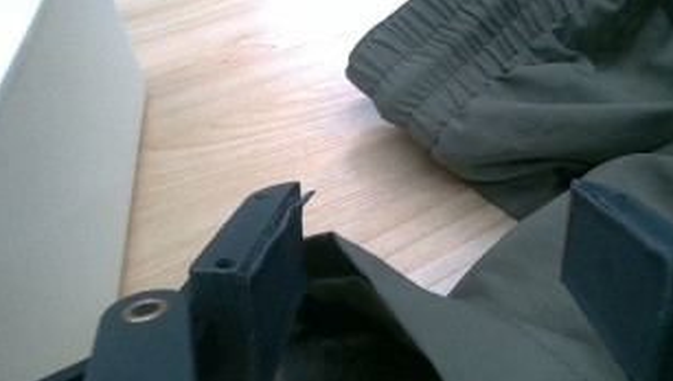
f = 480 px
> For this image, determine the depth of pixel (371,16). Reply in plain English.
Pixel (371,16) sits about 30.3 cm away.
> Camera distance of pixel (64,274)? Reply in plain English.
I'd estimate 14.1 cm.
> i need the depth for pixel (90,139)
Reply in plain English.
I'd estimate 17.1 cm.
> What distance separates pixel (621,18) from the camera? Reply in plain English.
18.8 cm, roughly.
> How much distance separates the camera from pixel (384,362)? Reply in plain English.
That's 15.0 cm.
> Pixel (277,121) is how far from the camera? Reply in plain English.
Looks like 24.4 cm.
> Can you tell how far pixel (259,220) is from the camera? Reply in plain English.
It's 8.8 cm away.
